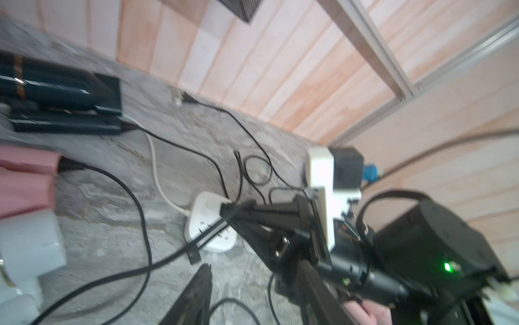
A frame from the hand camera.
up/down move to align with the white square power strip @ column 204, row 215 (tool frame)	14 cm down.
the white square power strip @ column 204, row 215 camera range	34 cm.
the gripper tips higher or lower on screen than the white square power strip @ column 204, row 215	Lower.
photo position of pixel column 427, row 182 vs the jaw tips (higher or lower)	Higher.
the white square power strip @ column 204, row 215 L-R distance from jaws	9 cm to the left.
